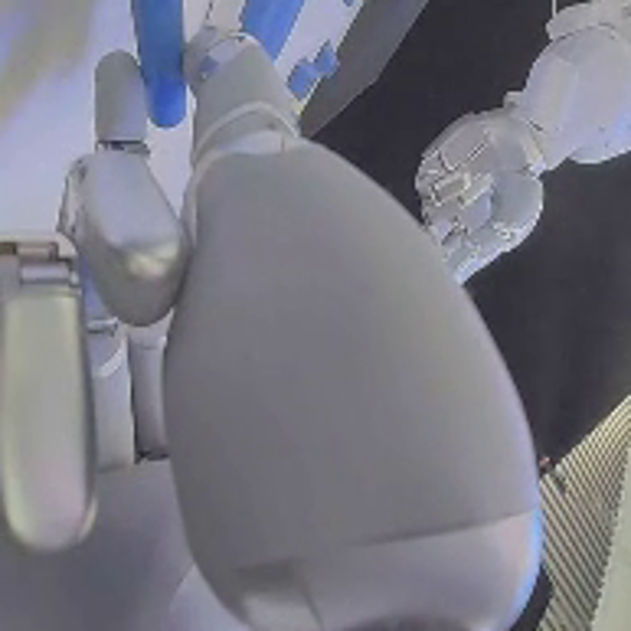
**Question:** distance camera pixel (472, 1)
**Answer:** 65.5 cm

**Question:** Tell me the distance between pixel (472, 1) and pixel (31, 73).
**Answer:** 74.8 cm

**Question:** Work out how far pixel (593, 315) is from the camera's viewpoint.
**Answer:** 94.0 cm

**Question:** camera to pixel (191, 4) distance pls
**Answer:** 13.9 cm

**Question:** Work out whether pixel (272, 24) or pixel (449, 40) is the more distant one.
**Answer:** Pixel (449, 40)

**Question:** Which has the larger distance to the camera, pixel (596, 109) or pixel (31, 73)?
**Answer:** Pixel (596, 109)

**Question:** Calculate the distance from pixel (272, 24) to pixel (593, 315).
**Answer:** 101.9 cm

